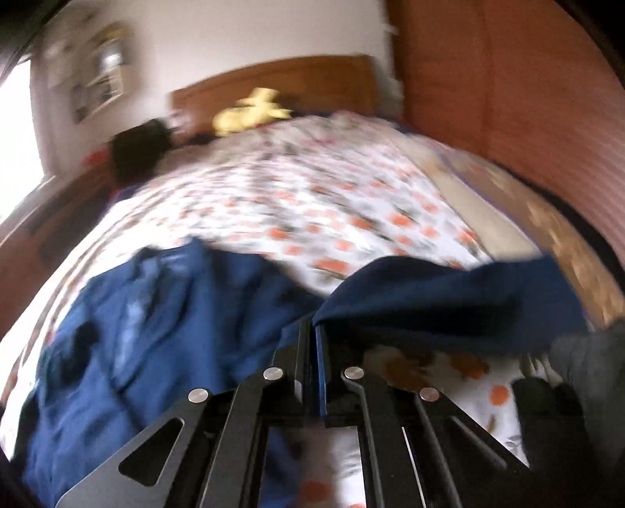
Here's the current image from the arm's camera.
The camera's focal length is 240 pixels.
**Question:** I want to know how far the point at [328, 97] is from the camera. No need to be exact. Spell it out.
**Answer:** one hundred thirty-one centimetres

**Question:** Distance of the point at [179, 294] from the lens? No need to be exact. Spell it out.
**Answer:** twenty-eight centimetres

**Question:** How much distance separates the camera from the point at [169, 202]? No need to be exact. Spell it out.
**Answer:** sixty-four centimetres

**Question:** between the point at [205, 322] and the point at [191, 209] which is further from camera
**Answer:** the point at [191, 209]

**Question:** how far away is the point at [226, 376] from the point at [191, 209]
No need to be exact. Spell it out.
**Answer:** fifty-two centimetres

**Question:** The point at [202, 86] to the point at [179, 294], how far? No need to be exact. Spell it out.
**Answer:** one hundred seventy-three centimetres

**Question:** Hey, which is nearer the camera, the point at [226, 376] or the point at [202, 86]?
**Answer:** the point at [226, 376]

